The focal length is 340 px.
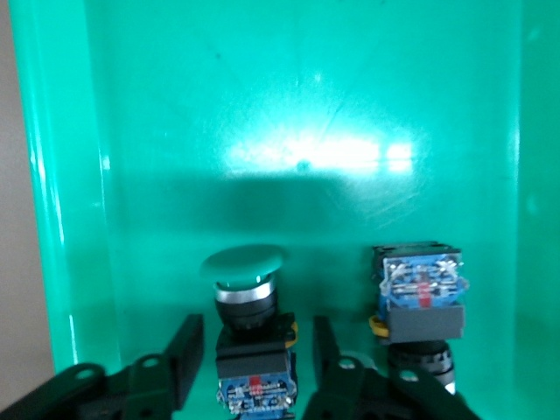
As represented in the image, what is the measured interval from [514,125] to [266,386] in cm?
17.3

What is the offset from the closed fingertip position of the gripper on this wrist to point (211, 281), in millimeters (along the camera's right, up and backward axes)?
(-27, 22, -17)

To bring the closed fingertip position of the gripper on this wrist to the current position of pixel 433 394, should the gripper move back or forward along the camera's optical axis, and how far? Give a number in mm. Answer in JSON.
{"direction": "back", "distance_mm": 65}

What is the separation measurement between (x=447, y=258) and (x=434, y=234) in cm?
2.7

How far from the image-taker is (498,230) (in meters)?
0.169

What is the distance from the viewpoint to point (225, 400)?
157mm

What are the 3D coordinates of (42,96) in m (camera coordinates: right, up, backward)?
(-0.111, 0.053, -0.155)

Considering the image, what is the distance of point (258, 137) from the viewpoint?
0.173 metres

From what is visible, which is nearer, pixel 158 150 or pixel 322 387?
pixel 322 387

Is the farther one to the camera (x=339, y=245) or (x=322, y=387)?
(x=339, y=245)

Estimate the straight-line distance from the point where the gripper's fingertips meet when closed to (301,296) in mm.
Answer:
30

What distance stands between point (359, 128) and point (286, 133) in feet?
0.119

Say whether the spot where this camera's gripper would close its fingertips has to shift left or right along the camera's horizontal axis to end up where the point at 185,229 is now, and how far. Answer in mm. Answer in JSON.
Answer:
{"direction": "left", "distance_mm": 41}

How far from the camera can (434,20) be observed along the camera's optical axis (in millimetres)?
162

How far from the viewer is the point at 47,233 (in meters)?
0.155

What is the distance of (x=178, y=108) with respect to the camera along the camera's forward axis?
173 mm

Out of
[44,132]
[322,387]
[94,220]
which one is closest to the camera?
[322,387]

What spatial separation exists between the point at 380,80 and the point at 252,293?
11.9 centimetres

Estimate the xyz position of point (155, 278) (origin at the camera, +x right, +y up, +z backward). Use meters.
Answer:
(-0.069, -0.036, -0.183)

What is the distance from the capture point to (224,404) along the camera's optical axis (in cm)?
15.9

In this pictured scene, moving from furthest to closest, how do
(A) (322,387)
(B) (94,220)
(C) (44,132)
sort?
(B) (94,220), (C) (44,132), (A) (322,387)

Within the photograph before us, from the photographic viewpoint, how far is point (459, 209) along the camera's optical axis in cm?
17.0

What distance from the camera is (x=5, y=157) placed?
181mm

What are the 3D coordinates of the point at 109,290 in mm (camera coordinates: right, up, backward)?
(-93, -42, -182)

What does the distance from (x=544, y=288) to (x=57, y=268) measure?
23.4cm

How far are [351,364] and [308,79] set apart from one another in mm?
130
